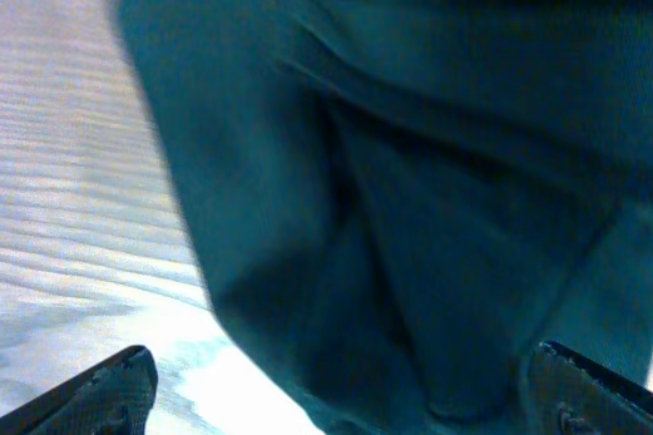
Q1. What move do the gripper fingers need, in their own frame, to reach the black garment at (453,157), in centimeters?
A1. Right: 4.4 centimeters, then up: 2.5 centimeters, then forward: 8.4 centimeters

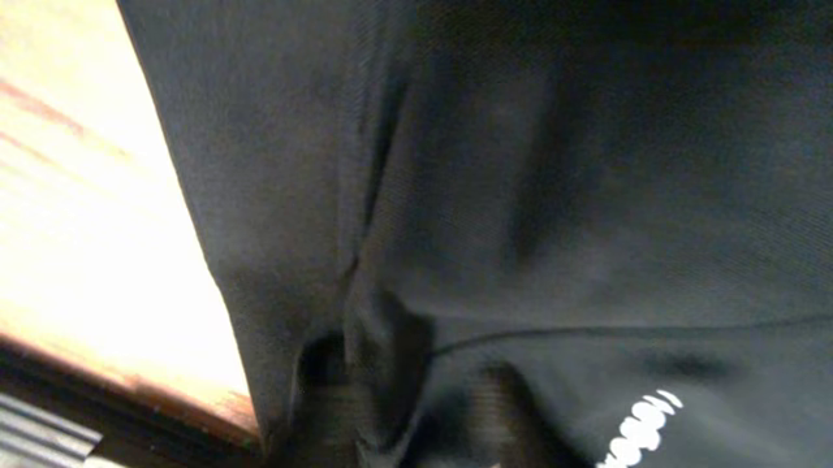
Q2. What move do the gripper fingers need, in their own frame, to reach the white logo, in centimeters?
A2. Right: 7.8 centimeters, then down: 5.3 centimeters, then forward: 3.1 centimeters

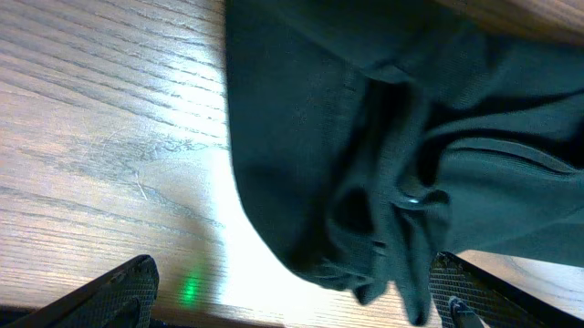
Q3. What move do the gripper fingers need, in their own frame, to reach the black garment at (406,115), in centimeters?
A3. Right: 6.1 centimeters, then up: 2.6 centimeters, then forward: 8.4 centimeters

